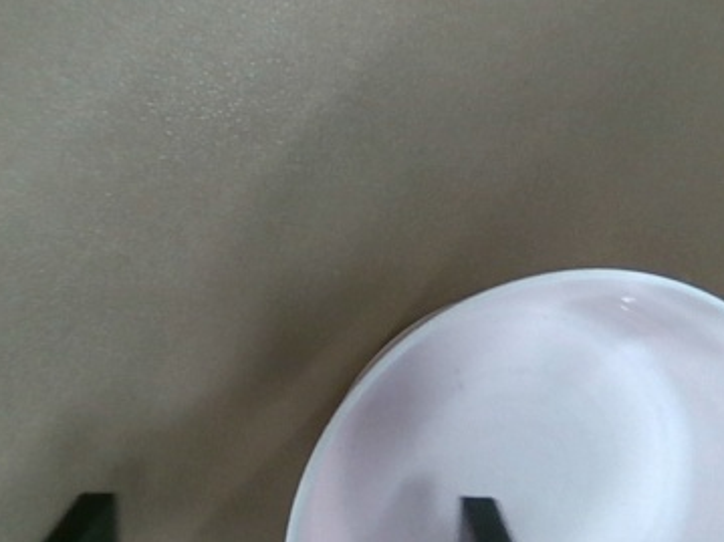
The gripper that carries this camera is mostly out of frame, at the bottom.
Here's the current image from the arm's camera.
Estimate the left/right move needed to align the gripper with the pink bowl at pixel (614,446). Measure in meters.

0.083 meters to the right to line up with the pink bowl at pixel (614,446).

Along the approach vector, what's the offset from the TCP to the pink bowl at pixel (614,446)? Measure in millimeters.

About 40 millimeters.

